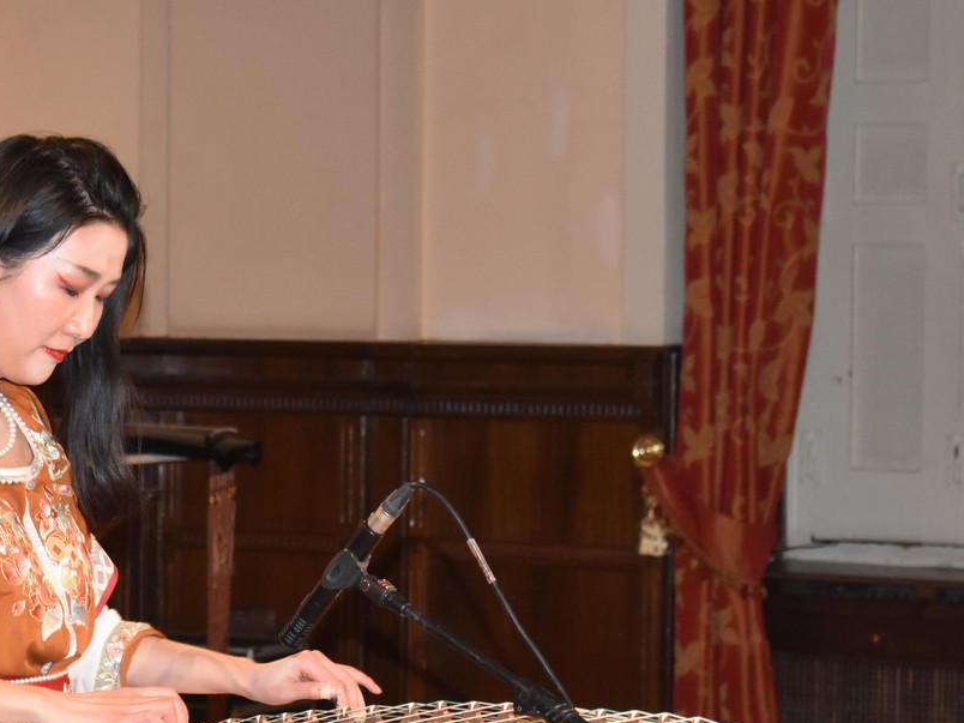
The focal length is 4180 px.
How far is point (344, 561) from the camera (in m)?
4.460
